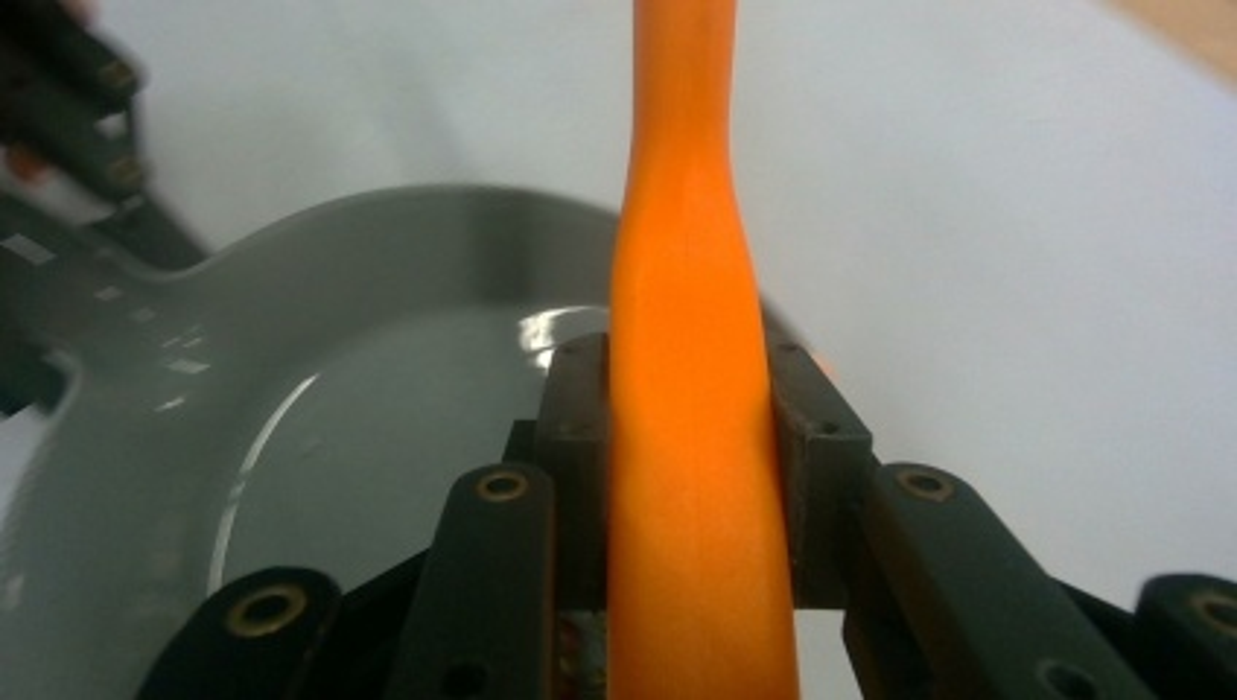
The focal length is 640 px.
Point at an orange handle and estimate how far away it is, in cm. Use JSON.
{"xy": [701, 622], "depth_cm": 7.2}
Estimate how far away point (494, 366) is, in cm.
18.9
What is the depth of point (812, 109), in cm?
24.4
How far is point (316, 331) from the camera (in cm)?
19.4
